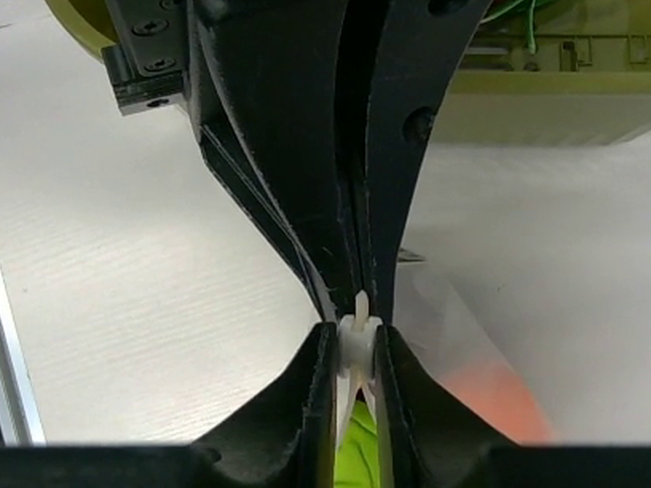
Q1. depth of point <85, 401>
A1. 16.4 inches

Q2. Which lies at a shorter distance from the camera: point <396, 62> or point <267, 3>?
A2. point <267, 3>

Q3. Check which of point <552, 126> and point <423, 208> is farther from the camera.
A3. point <423, 208>

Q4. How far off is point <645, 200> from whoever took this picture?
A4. 16.5 inches

